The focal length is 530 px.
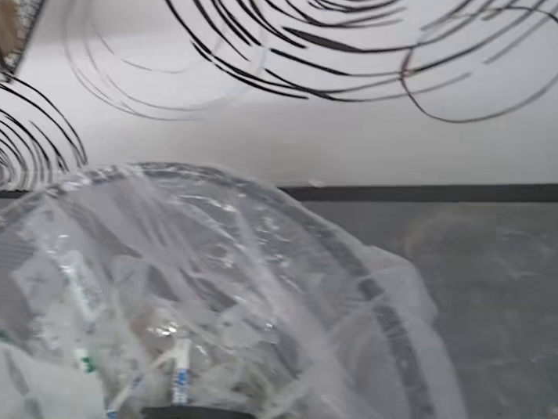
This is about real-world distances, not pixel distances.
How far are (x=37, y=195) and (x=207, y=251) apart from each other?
0.326ft

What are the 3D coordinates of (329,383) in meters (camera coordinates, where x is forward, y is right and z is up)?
(0.278, 0.019, -0.076)

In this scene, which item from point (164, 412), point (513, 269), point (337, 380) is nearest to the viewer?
point (337, 380)

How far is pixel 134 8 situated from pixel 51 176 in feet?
0.896

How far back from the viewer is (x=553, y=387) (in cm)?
49.9

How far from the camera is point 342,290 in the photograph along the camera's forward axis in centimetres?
25.1

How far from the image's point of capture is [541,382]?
50.1 cm

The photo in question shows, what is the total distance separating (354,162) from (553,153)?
0.171 meters

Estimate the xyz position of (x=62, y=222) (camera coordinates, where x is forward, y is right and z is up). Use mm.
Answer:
(276, -120, -8)

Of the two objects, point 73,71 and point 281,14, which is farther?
point 73,71

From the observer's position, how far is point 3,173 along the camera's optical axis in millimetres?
637

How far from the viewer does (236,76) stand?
530mm

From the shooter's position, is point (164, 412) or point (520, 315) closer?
point (164, 412)

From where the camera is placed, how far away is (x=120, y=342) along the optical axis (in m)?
0.310

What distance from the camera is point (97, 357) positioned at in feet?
0.987

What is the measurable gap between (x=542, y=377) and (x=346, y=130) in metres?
0.245

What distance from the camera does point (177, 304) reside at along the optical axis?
0.318m

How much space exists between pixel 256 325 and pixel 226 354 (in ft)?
0.090

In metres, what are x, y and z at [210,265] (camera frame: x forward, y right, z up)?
(0.304, -0.041, -0.029)

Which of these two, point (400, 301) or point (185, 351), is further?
point (185, 351)

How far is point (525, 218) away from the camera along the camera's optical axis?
0.586 m

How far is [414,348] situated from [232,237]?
10.1cm

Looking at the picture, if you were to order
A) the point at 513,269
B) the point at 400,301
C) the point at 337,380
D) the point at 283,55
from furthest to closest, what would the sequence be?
the point at 513,269 → the point at 283,55 → the point at 337,380 → the point at 400,301
